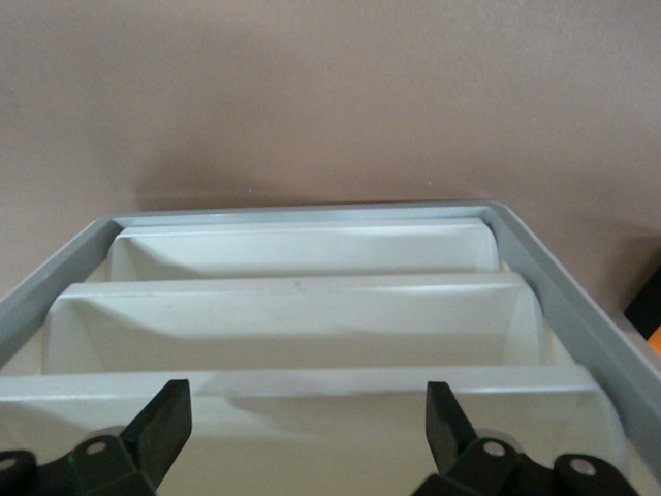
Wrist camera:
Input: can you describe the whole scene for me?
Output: a grey-framed unit holding off-white bins or drawers, one behind another, sits on a plain brownish surface. two black gripper fingers poke in from the bottom edge, and a bit of something black and orange shows at the right edge.
Input: whats the distance gripper tips -> the drawer located at (310, 384)
Answer in inches.
Output: 0.7
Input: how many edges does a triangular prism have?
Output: a triangular prism has nine edges.
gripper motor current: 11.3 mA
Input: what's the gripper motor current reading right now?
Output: the gripper motor current is 11.3 mA.
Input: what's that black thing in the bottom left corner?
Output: it looks like one of the gripper's black fingers, with round screw-like heads on it.
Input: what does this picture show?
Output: it shows a grey-framed unit with three off-white bins or drawers in it, seen from above with two black gripper fingers in front.
